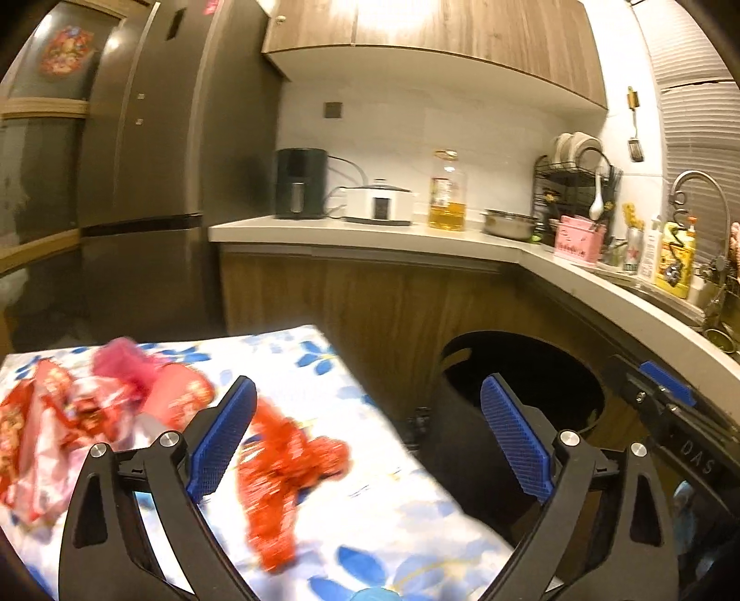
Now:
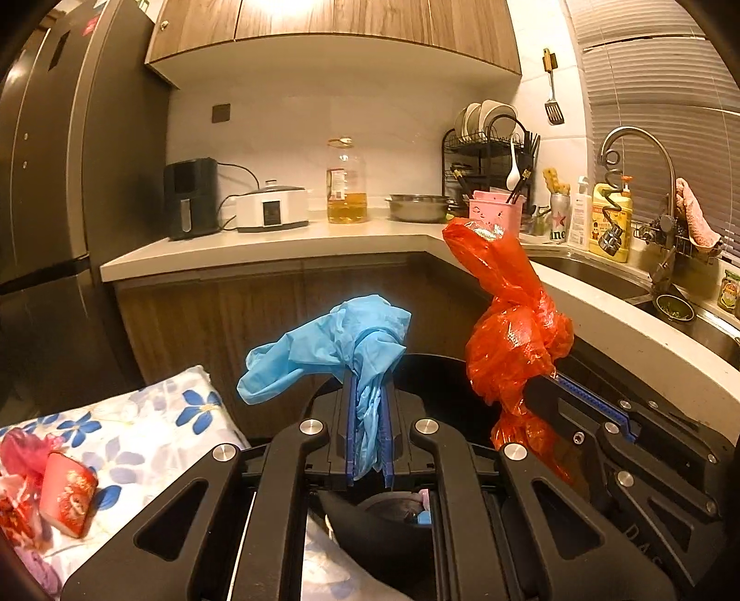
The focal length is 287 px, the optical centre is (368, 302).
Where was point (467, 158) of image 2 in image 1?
[556, 185]
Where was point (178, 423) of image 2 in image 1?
[299, 365]
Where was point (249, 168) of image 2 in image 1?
[358, 165]
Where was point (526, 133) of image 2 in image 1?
[610, 167]
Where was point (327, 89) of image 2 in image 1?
[433, 102]
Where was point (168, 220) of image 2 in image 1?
[275, 199]
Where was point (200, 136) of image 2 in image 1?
[309, 128]
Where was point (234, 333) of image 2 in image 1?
[333, 310]
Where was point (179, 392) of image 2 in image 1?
[296, 342]
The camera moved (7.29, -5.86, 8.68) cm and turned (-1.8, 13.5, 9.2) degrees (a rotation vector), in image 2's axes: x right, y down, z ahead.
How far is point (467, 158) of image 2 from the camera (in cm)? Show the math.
Same point in image 1: (556, 185)
Lens distortion: too large to triangulate
Depth ≈ 120.0 cm
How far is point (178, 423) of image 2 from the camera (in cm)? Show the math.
Same point in image 1: (299, 365)
Lens distortion: too large to triangulate
Depth ≈ 30.2 cm
